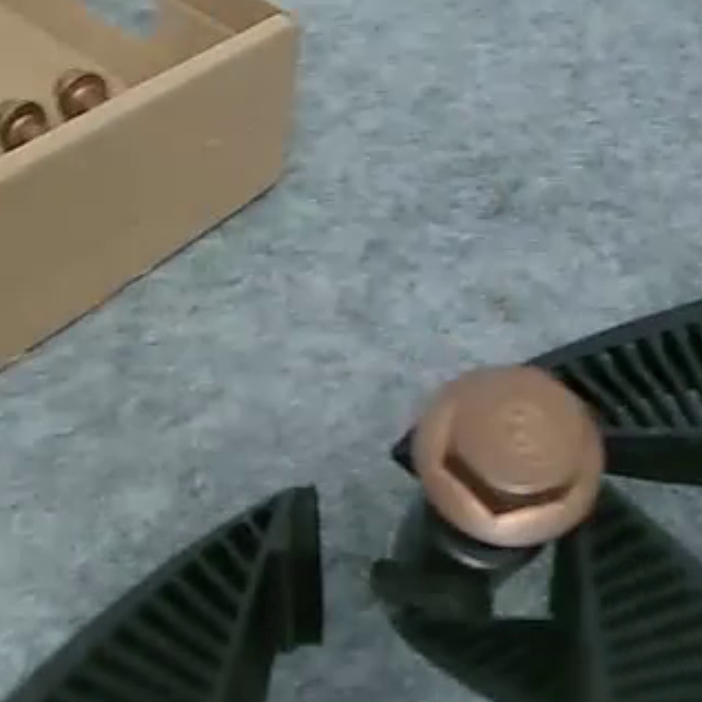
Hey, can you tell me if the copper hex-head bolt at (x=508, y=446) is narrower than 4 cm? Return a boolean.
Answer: true
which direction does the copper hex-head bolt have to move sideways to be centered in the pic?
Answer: left
